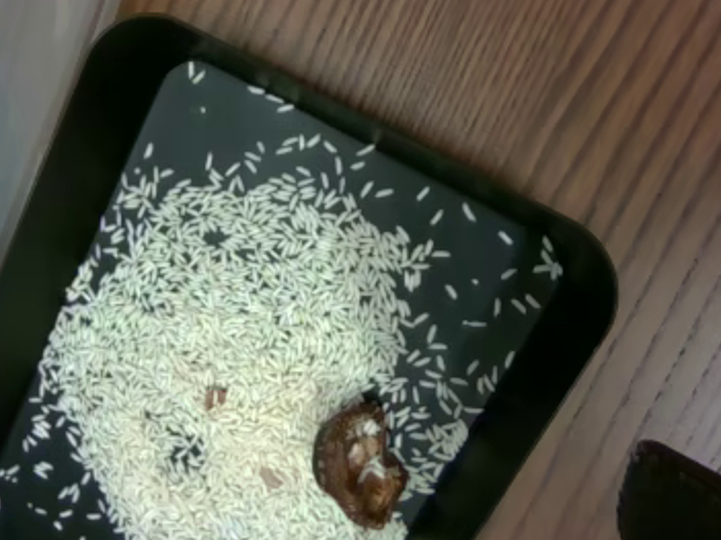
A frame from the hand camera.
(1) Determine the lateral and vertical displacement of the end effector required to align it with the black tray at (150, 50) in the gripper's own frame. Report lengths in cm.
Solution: Go 5.4 cm left and 3.1 cm up.
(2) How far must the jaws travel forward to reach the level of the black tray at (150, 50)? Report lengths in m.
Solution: The black tray at (150, 50): 0.174 m.
